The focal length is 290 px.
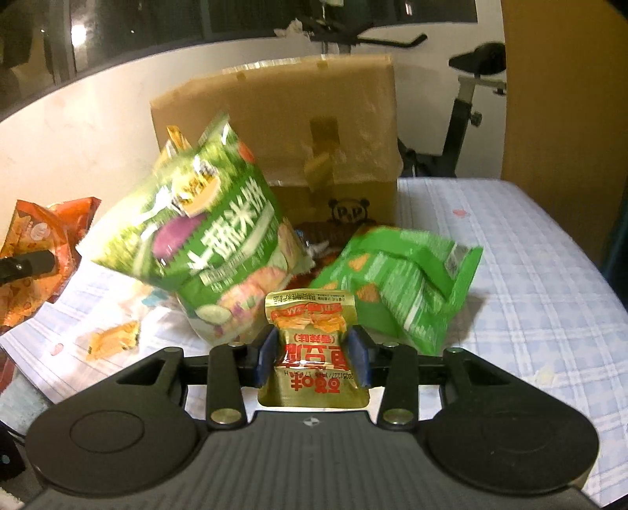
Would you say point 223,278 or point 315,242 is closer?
point 223,278

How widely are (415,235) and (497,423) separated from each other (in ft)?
0.655

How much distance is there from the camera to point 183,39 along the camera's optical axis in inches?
42.23

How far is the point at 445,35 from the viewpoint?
89.9cm

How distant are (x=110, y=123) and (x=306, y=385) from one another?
130.1cm

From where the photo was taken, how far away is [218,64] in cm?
111.8

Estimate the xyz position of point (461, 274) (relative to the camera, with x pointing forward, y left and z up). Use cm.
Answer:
(22.7, -12.7, -1.2)

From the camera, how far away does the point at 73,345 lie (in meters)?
0.267

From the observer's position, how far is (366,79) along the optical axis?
9.43 inches

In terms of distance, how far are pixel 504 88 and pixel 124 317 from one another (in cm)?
110.6

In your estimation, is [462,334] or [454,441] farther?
[462,334]

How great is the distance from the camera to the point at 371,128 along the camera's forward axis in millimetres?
269

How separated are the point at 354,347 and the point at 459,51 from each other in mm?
1359

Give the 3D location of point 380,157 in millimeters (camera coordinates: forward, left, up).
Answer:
(286, -71, 105)

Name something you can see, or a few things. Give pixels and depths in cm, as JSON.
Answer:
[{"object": "little orange packet", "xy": [114, 337], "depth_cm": 27.4}, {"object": "cardboard box", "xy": [314, 118], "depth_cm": 27.4}, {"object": "smaller green bag", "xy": [408, 283], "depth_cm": 20.1}, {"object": "large green bag", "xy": [204, 243], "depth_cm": 18.6}, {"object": "small gold pouch", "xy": [312, 349], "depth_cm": 12.1}, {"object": "bench", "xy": [550, 275], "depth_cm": 26.3}]

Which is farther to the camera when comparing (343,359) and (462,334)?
(462,334)

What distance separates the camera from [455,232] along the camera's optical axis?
0.362 metres

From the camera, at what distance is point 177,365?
7.8cm
